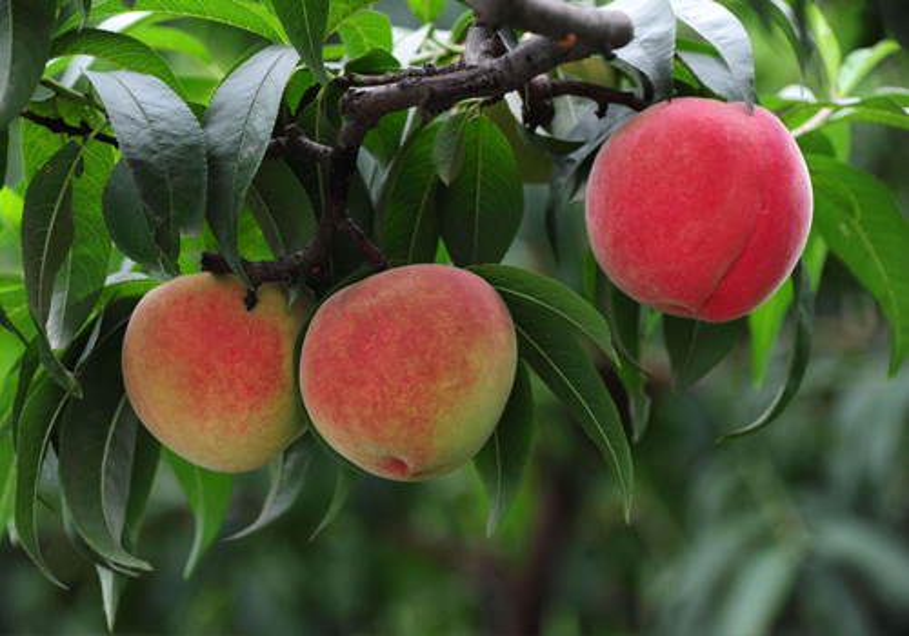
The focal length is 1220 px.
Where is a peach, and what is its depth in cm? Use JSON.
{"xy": [699, 208], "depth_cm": 41.0}
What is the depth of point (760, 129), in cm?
41.9
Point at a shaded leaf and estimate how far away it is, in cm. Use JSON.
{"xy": [242, 139], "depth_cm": 37.6}
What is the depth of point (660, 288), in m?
0.427
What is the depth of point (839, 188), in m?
0.516
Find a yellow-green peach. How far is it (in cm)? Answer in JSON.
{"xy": [409, 369], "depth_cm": 38.9}
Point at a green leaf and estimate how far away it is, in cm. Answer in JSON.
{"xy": [97, 444], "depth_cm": 44.1}
